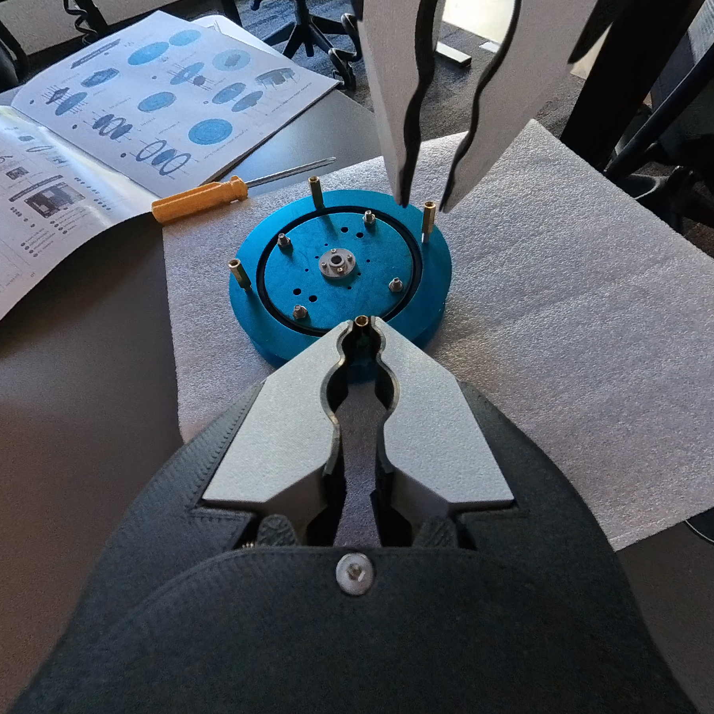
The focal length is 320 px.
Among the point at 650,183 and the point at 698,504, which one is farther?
the point at 650,183

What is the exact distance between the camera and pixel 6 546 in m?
0.155

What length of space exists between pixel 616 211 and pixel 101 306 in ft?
1.121

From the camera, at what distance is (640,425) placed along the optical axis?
142 millimetres

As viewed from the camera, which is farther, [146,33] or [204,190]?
[146,33]

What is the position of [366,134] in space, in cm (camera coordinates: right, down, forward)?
(0.8, -19.0, 26.9)

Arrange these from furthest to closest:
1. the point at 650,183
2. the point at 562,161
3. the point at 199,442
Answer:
the point at 650,183 → the point at 562,161 → the point at 199,442

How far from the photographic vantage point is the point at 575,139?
489 millimetres

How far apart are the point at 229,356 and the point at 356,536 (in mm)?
116

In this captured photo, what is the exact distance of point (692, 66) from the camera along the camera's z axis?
0.557 metres

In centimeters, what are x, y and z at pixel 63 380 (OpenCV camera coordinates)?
(-17.2, 1.3, 19.2)

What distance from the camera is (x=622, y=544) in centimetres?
12.4

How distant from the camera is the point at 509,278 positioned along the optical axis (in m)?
0.186

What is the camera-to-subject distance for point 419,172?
235mm

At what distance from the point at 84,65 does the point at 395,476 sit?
537 mm

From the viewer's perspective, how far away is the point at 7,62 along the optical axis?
3.474ft

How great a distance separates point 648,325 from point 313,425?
186 mm

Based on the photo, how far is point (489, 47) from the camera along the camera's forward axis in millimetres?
1657

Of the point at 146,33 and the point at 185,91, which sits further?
the point at 146,33

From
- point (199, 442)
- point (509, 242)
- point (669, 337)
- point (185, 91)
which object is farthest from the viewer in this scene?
point (185, 91)

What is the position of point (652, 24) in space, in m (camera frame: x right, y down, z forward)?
(0.347, -0.391, 0.359)

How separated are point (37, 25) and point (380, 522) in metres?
3.347

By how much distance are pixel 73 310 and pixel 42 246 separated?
53 millimetres
